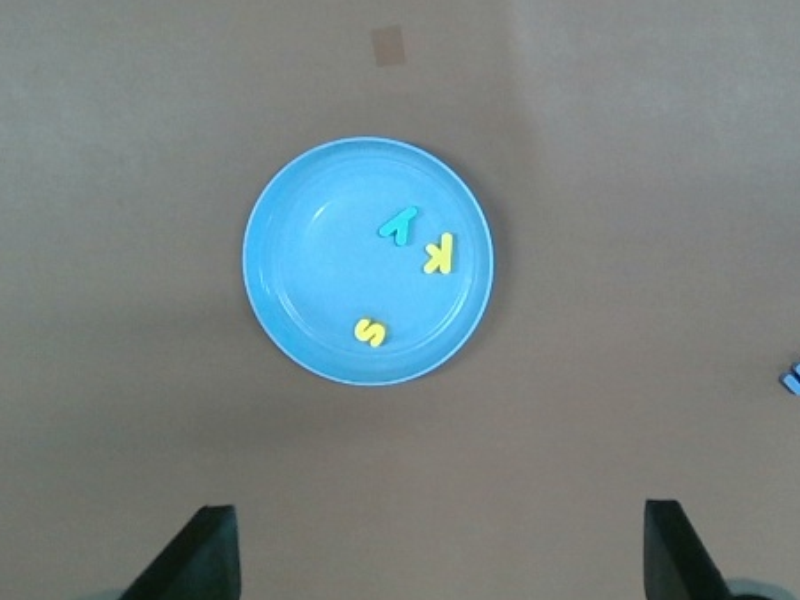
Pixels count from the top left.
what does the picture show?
A top-down view of a blue plate holding a few small colored letters on a brown surface, with gripper fingers at the bottom of the frame.
From this vantage point, how far off is the blue plate near (314, 268)? Answer in a sentence.
The photo places the blue plate near (314, 268) at a depth of 562 mm.
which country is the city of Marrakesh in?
Marrakesh is in Morocco.
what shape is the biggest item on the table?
Round, a circle
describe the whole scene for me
A round blue plate sits on a plain brownish surface with three small letter-shaped pieces on it, two yellow and one teal. Another small blue piece is partly cut off at the right edge. Two dark gripper fingers show at the bottom corners.
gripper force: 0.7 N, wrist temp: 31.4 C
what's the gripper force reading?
0.7 N
Is the width of the blue plate near (314, 268) above 140 mm?
yes
